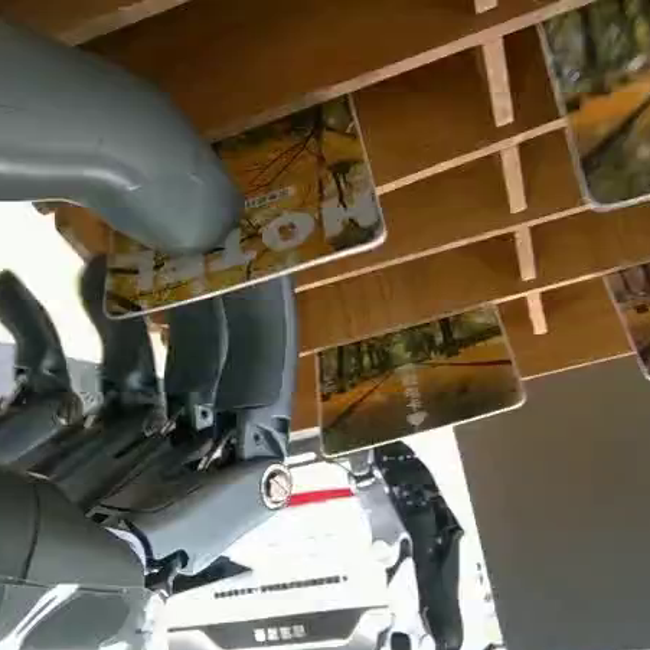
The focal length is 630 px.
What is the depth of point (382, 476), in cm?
203.3
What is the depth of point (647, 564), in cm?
25.7
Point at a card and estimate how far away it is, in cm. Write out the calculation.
Pixel: (414, 381)
Edge pixels: (321, 405), (510, 354)
Apparent size = √((510 - 321)² + (405 - 354)²) = 196 px
Actual size ≈ 5.4 cm
Depth = focal length · actual size / apparent size = 630 · 5.4 / 196 = 17.4 cm
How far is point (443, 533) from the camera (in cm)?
202.5
